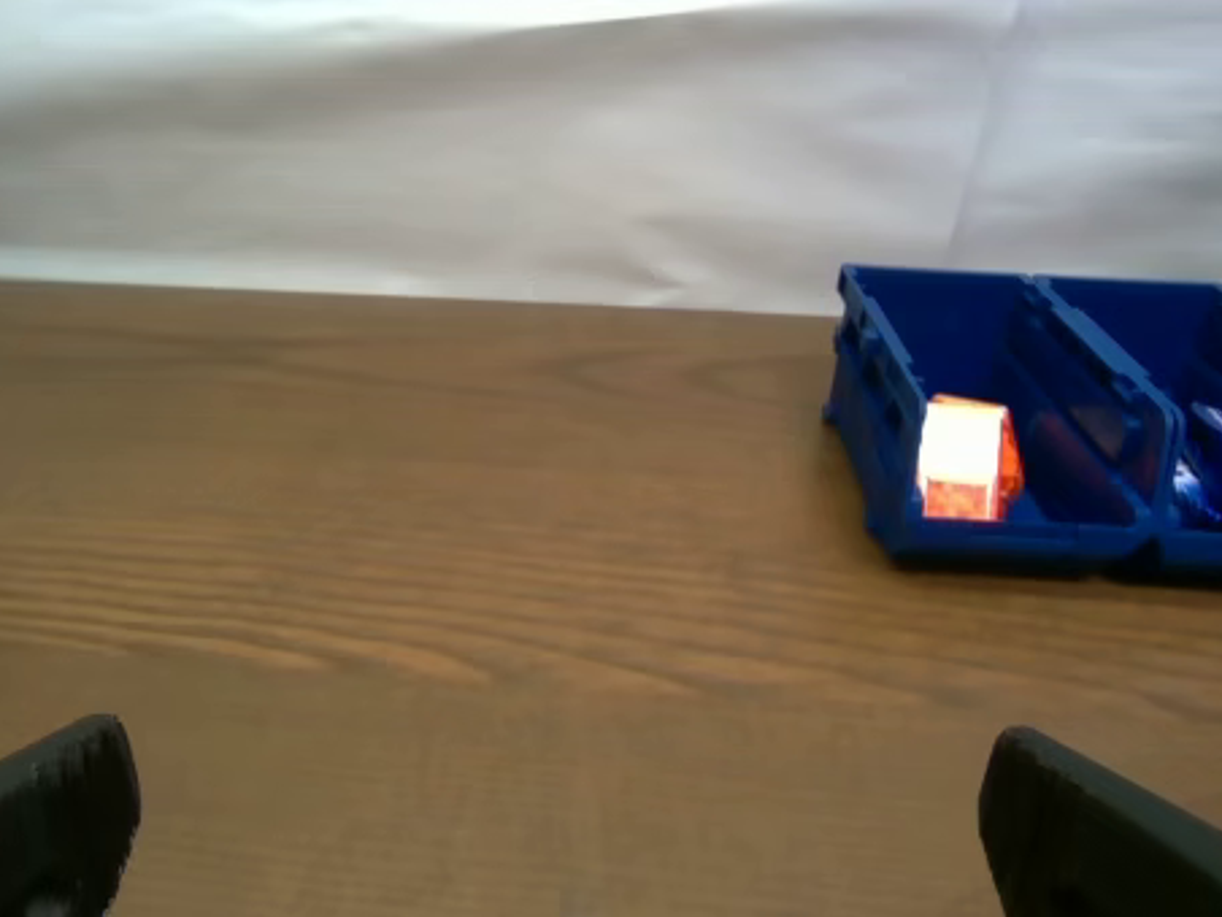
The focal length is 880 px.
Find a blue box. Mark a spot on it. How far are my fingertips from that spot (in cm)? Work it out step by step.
Where the fingertips would meet: at (543, 778), depth ≈ 9.6 cm
Blue box: at (971, 334), depth ≈ 46.7 cm
Ahead = object depth − fingertip depth = 46.7 − 9.6 = 37.1 cm
Right of the fingertips ≈ 23.0 cm
Down from the fingertips ≈ -10.0 cm
Total distance = √(ahead² + right² + down²) = √(37.1² + 23.0² + (-10.0)²) = 44.8 cm
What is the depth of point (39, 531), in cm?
39.7
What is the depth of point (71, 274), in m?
0.649
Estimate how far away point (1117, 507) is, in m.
0.353
